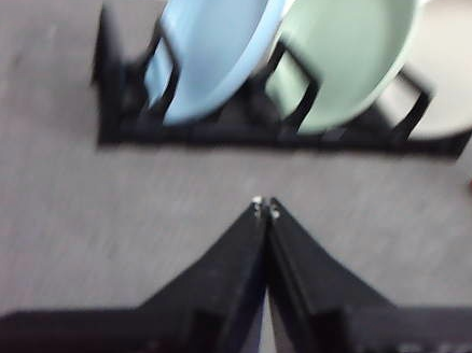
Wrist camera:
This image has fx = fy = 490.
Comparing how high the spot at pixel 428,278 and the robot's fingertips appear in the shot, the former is lower.
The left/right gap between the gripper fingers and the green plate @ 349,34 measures 8.6 centimetres to the right.
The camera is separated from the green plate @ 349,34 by 50.1 centimetres.
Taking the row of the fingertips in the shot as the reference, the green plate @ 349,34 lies above it.
